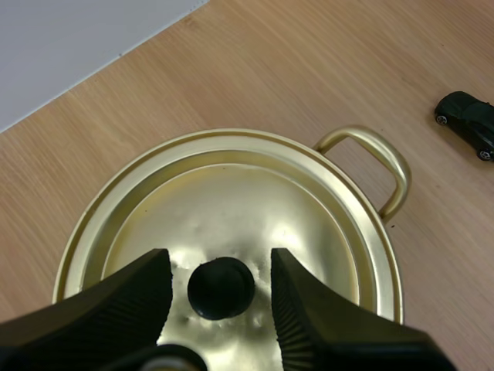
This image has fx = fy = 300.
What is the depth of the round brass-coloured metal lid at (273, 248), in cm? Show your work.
Actual size ≈ 17.1 cm
Edges: (66, 251), (391, 247)
Apparent size = √((391 − 66)² + (251 − 247)²) = 325 px
Distance = focal length × actual size ÷ apparent size = 300 × 17.1 ÷ 325 = 15.8 cm
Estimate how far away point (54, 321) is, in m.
0.063
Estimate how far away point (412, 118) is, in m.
0.251
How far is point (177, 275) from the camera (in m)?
0.153
